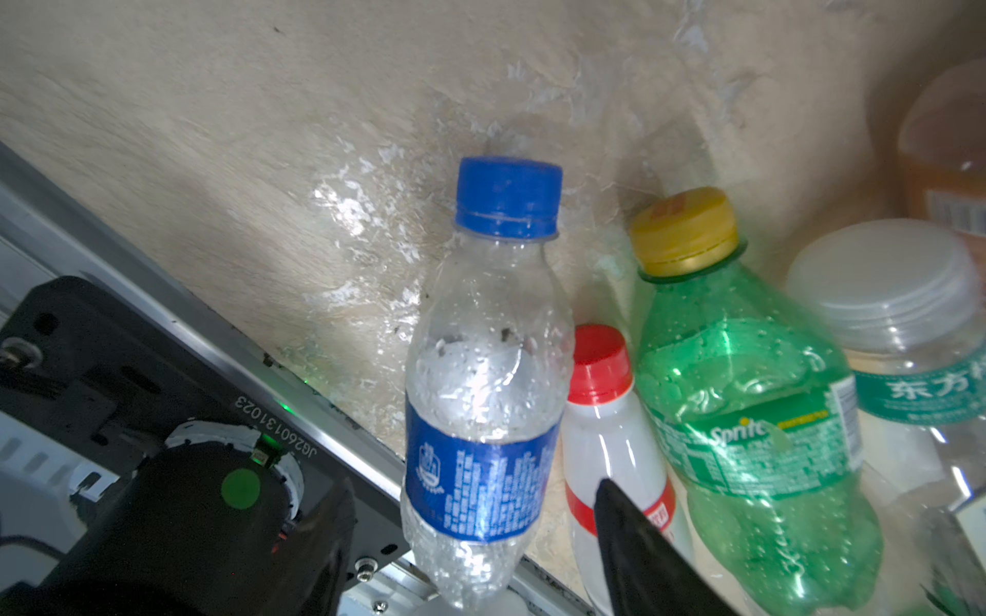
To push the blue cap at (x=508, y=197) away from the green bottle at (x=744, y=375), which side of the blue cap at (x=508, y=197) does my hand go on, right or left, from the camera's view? right
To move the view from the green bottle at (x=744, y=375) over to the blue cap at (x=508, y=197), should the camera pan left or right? left
